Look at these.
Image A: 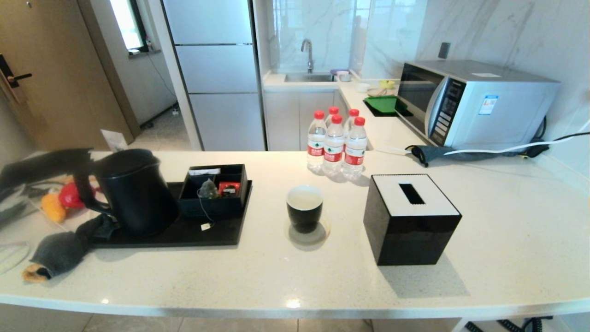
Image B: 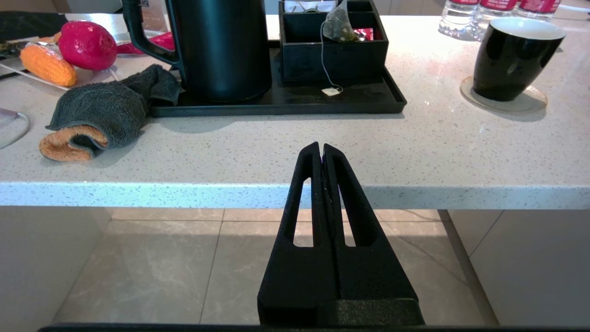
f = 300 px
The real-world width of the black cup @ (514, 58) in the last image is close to 87 mm.
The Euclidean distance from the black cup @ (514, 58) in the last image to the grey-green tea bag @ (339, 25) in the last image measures 246 mm.
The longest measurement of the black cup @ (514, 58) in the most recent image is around 123 mm.
